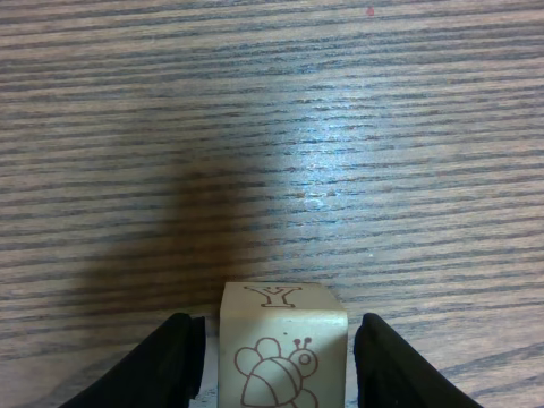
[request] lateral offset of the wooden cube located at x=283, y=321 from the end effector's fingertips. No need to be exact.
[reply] right: 5 millimetres
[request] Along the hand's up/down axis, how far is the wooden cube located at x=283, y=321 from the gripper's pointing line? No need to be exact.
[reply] up: 12 millimetres
